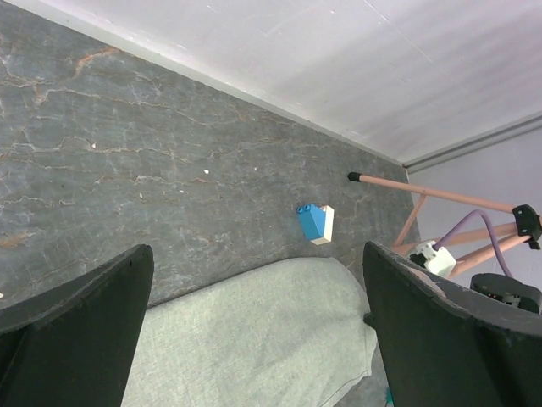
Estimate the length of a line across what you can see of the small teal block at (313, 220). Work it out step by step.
Real span ≈ 6.0 cm
Endpoints: (308, 204), (319, 238)
Span in the image = √((319 − 308)² + (238 − 204)²) = 36 px
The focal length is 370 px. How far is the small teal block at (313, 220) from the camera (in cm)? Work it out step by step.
Distance from the camera = focal length × real span ÷ span in the image = 370 × 6.0 ÷ 36 = 61.7 cm
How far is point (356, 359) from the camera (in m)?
0.64
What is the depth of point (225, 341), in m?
0.48
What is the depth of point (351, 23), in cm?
52.7
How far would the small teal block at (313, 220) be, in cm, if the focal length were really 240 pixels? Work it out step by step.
Distance from the camera = focal length × real span ÷ span in the image = 240 × 6.0 ÷ 36 = 40.0 cm
